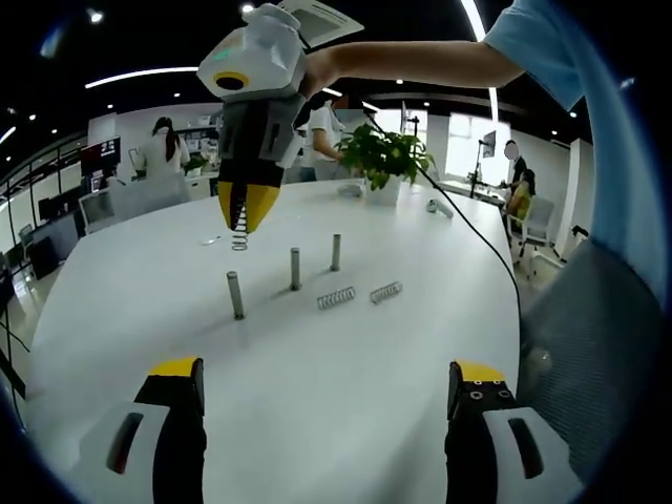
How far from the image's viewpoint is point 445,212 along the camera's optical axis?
2.525ft

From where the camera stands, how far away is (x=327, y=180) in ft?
5.172

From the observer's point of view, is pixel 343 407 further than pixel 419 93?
No

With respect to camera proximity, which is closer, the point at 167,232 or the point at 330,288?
the point at 330,288

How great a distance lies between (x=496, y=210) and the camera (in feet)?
3.932

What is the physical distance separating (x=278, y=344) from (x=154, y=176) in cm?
112.9

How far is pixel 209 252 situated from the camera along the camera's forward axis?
1.282ft

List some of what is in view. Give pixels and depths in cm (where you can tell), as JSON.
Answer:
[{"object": "plant", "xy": [382, 156], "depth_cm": 74.5}, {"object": "cable", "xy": [479, 234]}]

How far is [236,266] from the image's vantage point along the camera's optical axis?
0.349 m

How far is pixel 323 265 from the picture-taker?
36.9 centimetres

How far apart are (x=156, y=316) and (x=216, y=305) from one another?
0.089 metres

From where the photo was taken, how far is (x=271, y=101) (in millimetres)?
149

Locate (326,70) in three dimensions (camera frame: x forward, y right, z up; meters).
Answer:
(0.159, -0.005, 0.187)

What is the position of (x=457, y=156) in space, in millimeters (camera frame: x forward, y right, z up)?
(4381, 3116, 2557)

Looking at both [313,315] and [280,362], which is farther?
[313,315]

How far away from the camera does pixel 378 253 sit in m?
0.421

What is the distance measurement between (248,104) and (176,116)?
5.874 m

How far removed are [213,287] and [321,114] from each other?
1.466m
